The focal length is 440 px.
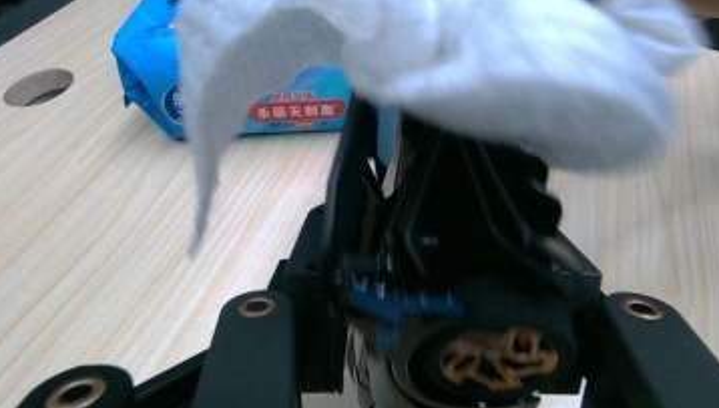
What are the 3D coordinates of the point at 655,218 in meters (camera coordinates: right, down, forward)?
(0.161, 0.008, 0.228)

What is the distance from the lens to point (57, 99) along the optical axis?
1.112 feet

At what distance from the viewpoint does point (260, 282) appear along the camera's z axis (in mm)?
223

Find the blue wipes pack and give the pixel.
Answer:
[149, 63]

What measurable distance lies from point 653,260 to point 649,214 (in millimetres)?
31

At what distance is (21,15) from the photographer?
2.13m

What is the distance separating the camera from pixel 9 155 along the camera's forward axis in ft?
0.99

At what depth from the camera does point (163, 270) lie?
233 mm

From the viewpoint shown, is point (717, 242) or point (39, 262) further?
point (39, 262)

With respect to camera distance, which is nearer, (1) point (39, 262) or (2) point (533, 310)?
(2) point (533, 310)

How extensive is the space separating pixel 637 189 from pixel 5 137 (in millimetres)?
414

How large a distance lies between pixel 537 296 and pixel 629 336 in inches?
0.55

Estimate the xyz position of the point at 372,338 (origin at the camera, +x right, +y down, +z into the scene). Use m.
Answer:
(0.002, 0.023, 0.074)

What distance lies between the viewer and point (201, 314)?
0.21m

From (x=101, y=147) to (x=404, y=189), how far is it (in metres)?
0.29

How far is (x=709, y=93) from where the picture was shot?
28.8cm

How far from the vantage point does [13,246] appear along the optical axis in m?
0.25
